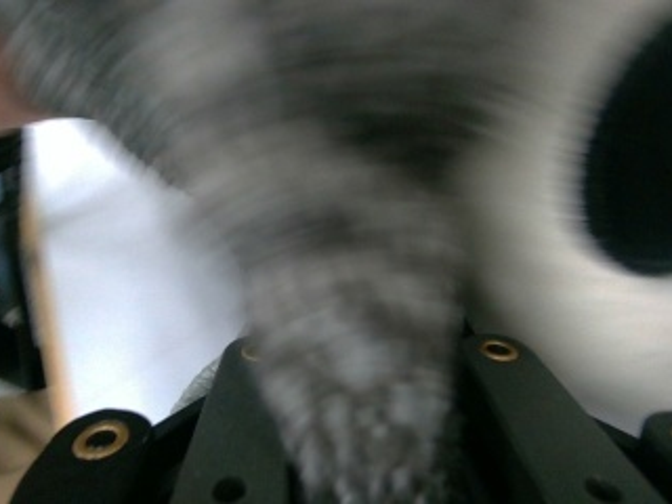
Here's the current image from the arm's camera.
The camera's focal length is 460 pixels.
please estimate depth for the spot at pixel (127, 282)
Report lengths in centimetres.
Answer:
Approximately 22.7cm.
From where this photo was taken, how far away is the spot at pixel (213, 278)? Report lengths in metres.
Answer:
Approximately 0.213m.
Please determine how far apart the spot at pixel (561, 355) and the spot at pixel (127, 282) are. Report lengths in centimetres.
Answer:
~19.7cm
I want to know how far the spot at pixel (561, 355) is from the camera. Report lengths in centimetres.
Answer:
The depth is 16.2cm.
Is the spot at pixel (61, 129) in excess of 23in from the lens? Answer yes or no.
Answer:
no
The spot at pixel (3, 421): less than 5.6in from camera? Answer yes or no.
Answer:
no
